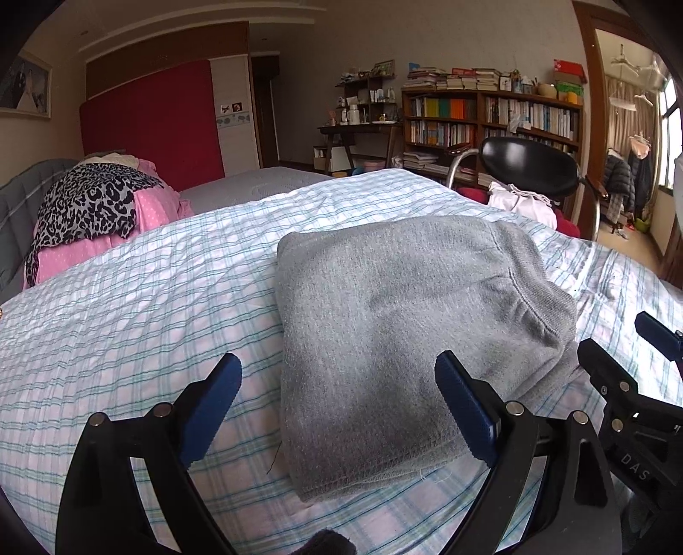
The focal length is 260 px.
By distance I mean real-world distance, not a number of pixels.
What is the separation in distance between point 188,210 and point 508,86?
2.318 meters

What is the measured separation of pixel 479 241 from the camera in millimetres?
213

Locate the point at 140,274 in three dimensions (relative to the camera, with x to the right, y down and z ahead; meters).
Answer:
(-0.342, -0.012, 0.361)

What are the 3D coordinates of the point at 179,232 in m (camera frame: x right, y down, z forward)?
(-0.315, -0.096, 0.449)

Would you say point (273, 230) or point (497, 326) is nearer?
point (497, 326)

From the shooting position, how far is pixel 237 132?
119.85 inches

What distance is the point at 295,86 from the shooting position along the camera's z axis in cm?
363.2

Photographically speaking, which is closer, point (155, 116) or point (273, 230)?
point (273, 230)

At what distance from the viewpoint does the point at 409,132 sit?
2.163 m

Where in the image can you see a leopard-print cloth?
(90, 205)

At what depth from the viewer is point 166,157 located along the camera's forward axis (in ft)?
7.922

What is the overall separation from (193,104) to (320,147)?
1867mm

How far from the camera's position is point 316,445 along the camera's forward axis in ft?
0.380

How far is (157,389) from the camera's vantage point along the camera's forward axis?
0.601 ft

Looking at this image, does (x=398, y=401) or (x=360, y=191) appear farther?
(x=360, y=191)

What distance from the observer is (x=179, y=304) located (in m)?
0.298

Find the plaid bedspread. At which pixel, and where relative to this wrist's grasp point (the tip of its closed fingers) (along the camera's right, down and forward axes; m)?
[128,325], offset (-0.279, 0.024, 0.135)

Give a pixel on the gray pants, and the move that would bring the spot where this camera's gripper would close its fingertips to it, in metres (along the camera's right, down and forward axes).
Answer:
(406,342), offset (0.046, 0.006, 0.038)

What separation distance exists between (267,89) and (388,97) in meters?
3.669

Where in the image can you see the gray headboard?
[17, 201]

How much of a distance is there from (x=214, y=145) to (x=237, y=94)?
2.961 ft
